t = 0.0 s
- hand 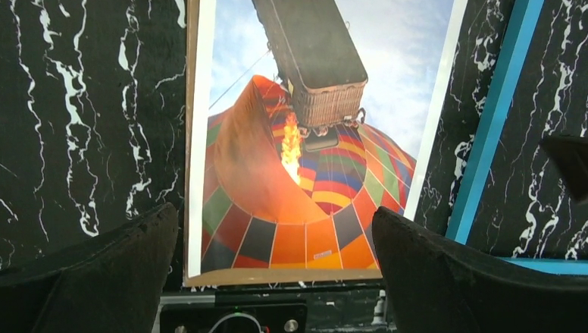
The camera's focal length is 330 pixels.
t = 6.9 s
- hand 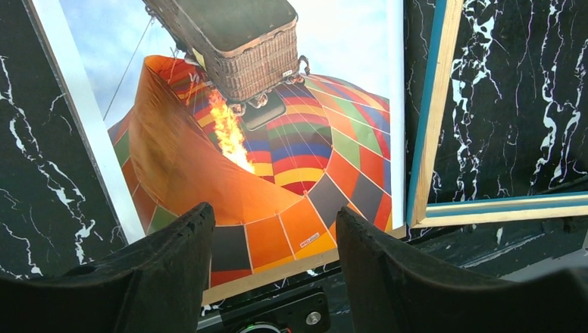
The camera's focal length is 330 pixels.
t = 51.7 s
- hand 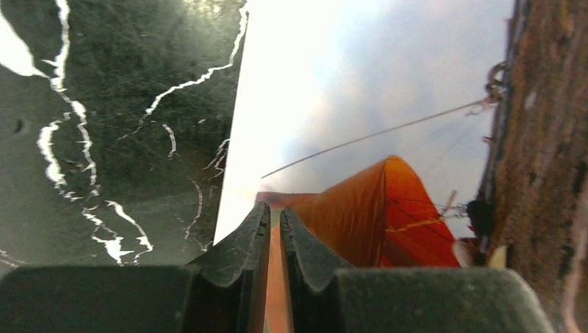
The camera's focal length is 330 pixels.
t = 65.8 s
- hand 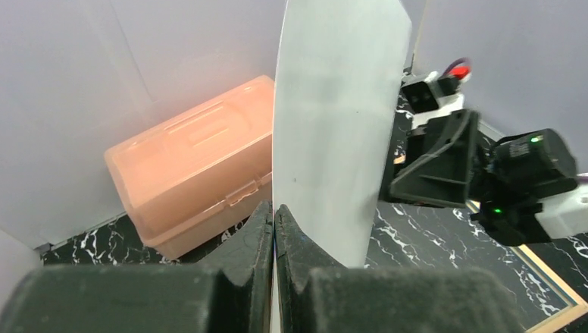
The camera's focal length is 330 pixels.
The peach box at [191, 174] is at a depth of 0.60 m.
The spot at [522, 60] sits 0.78 m from the camera.
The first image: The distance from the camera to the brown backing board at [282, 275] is 0.43 m.
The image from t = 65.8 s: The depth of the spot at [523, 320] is 0.58 m.
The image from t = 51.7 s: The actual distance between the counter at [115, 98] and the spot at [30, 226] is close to 0.06 m.
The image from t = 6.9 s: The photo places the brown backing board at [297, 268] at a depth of 0.38 m.
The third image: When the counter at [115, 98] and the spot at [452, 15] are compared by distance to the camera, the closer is the counter at [115, 98].
